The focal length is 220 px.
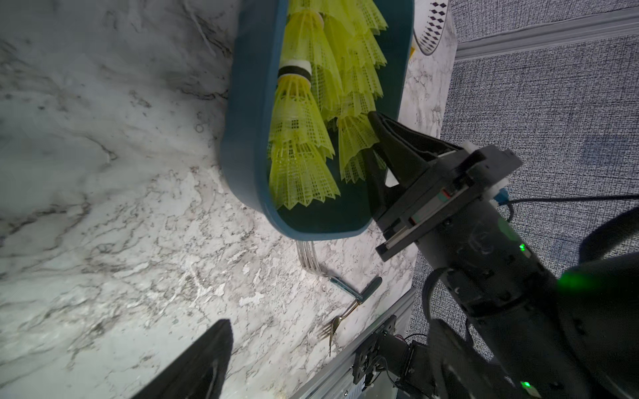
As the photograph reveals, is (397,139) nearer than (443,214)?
No

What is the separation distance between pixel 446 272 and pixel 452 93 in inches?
30.08

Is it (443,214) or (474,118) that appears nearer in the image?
(443,214)

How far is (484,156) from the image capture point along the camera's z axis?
0.460 feet

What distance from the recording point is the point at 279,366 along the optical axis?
0.847 ft

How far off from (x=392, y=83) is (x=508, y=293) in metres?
0.190

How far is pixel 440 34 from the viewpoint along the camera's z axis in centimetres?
37.7

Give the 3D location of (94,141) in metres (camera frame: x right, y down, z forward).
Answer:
(-0.116, -0.029, 0.111)

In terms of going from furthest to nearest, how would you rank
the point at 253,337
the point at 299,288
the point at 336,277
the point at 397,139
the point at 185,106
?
the point at 336,277
the point at 299,288
the point at 253,337
the point at 397,139
the point at 185,106

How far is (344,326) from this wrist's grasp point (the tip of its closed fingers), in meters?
0.313

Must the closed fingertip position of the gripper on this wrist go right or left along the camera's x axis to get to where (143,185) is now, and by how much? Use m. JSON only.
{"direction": "left", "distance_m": 0.107}

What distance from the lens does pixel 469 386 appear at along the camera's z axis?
0.068m

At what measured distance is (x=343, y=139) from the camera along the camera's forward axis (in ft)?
0.698

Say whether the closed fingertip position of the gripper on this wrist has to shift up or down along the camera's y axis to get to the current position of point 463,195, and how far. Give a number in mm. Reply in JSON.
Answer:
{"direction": "up", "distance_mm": 55}

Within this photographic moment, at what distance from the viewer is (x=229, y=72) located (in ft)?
0.516

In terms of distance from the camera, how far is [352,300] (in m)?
0.383

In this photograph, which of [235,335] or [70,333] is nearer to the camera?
[70,333]

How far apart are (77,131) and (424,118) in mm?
567

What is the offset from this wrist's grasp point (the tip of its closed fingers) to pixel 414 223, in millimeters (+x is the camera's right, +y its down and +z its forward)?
(60, -37, 57)

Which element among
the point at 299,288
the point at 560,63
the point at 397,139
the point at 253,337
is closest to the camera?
the point at 397,139

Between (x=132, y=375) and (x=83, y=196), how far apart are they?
0.366 feet

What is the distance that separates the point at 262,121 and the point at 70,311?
0.136 meters

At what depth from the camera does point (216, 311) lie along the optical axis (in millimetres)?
182

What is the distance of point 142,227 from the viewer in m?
0.133

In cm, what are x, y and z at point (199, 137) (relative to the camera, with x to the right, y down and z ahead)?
(-8.4, -4.1, 14.9)

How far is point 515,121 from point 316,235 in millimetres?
756

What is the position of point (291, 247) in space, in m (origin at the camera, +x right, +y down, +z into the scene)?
(-0.036, 0.044, 0.240)
